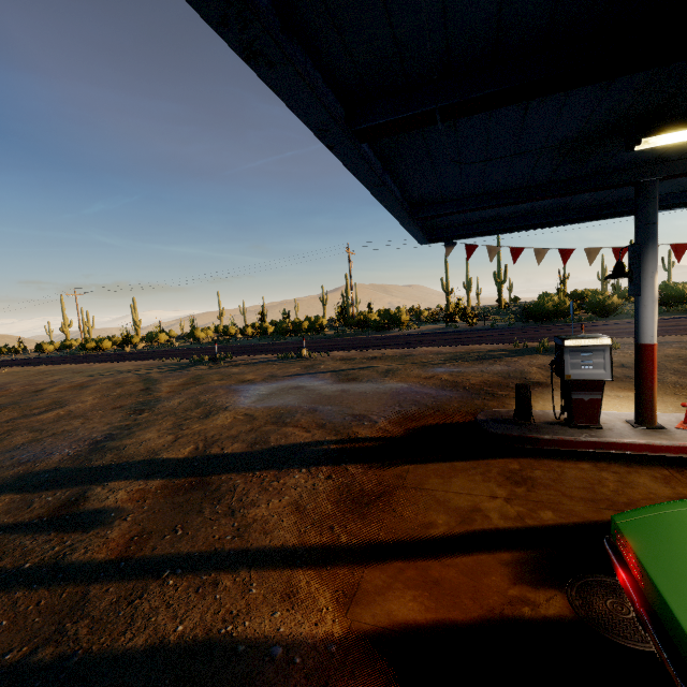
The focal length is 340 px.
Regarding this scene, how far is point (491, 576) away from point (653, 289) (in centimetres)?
510

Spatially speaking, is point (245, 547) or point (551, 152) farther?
point (551, 152)

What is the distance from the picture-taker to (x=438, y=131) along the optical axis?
367cm

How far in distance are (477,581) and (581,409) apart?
13.1 feet

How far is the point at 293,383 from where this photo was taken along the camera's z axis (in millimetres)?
12281

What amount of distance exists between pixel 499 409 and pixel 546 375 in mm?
4011

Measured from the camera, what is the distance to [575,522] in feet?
12.3

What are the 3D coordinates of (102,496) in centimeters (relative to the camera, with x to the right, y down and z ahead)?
(-361, 229, 514)

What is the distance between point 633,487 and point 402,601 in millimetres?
3452

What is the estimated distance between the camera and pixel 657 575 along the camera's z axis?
192 cm

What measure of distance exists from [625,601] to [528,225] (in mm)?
7251

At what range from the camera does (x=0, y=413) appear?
1225cm

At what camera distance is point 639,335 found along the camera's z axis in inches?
218

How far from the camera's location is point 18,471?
6.52m

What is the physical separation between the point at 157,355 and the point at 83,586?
2753 cm

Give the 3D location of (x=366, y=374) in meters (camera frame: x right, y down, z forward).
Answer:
(0.85, 1.12, 12.62)

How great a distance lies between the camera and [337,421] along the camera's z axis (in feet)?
25.7

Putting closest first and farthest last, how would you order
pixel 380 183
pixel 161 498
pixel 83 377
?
pixel 380 183 → pixel 161 498 → pixel 83 377

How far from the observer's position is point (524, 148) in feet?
14.0

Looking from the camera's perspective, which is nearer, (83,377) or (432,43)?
(432,43)

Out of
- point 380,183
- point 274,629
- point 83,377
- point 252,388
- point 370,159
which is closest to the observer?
point 274,629

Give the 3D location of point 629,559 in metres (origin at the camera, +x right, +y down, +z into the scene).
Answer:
(1.86, 1.41, 2.23)

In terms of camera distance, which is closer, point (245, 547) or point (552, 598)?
point (552, 598)
